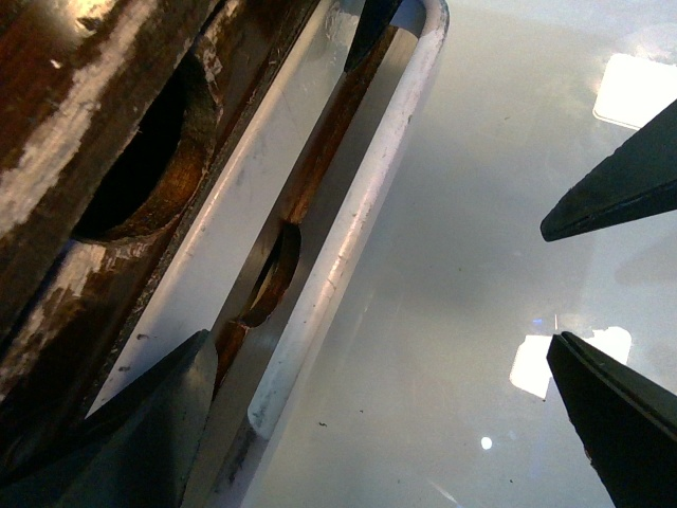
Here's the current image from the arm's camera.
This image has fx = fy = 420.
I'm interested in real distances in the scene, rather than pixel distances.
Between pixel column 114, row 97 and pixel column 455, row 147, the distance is 27.4 centimetres.
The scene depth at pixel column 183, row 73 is 8.7 centimetres.
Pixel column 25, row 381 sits 7.0 centimetres from the camera.
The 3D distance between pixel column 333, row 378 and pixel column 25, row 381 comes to 20.5 centimetres.
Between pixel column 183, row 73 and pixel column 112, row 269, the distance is 4.2 centimetres.
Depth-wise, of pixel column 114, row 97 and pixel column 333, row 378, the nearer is pixel column 114, row 97.
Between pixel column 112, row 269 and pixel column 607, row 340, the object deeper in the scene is pixel column 607, row 340.
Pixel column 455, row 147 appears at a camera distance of 30.6 centimetres.
